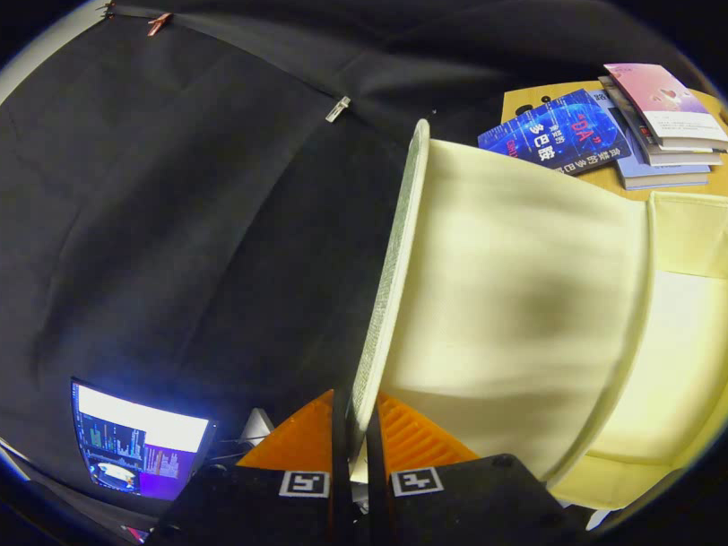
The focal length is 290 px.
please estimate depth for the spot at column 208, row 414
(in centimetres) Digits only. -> 63
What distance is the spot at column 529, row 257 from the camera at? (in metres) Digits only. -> 0.16
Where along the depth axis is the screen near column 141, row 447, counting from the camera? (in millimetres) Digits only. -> 419
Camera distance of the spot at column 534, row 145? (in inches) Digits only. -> 15
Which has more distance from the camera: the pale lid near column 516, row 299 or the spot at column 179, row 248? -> spot at column 179, row 248
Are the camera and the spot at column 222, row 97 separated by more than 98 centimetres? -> Nope.
